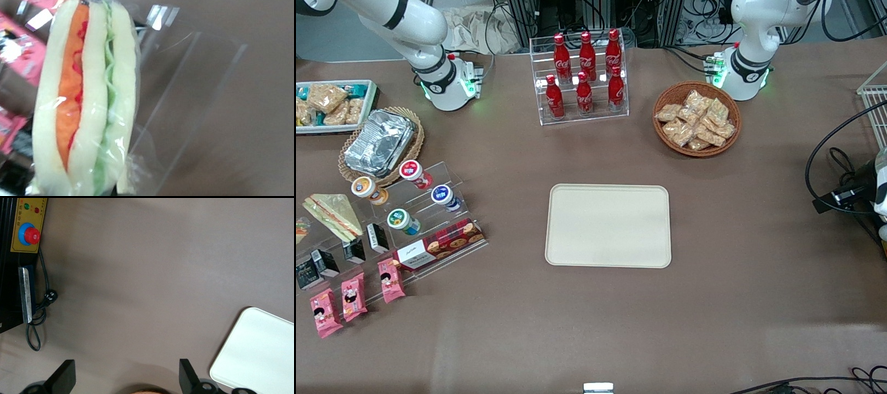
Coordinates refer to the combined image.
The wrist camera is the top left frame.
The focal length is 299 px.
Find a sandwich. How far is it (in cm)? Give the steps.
Position in the image: (84, 115)
Edge pixels: (33, 122), (129, 138)
Size in pixels = sqrt((129 - 33)^2 + (138 - 122)^2) = 97 px
True size: about 4.4 cm
Depth = focal length * true size / size in pixels = 299 * 4.4 / 97 = 13.6 cm
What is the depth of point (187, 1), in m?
0.41
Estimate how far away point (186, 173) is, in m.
0.46
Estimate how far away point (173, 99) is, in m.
0.44
